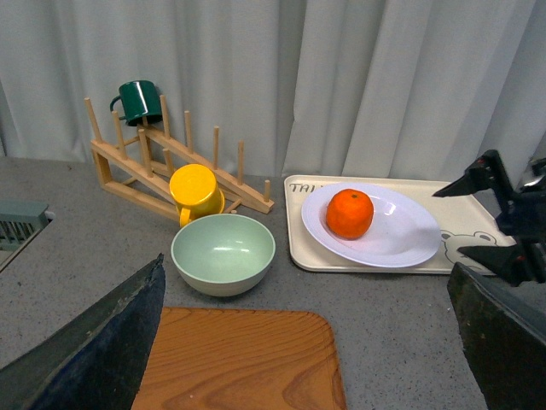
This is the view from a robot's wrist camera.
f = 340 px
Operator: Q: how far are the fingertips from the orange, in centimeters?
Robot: 43.0 centimetres, roughly.
